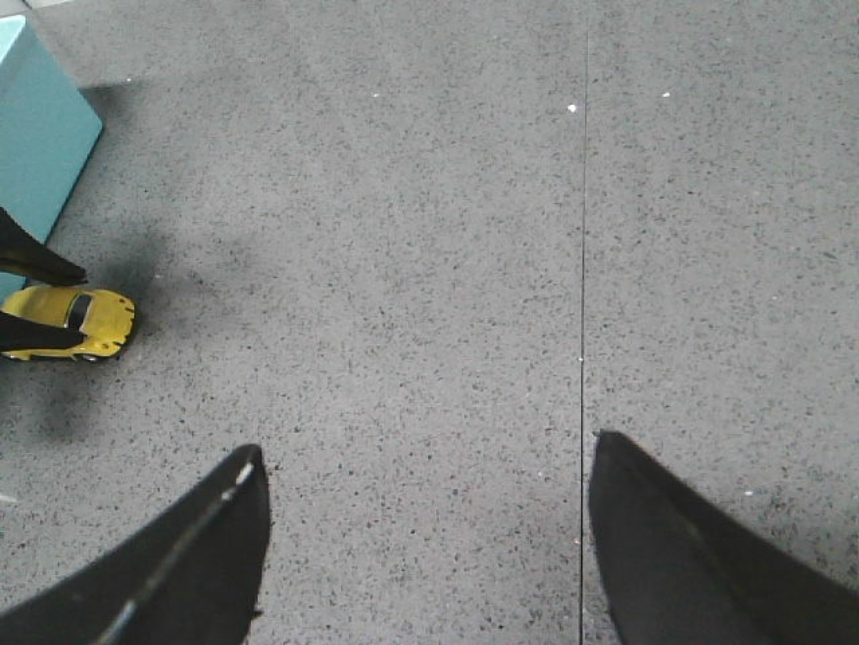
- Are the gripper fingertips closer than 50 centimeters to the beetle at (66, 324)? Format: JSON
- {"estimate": true}
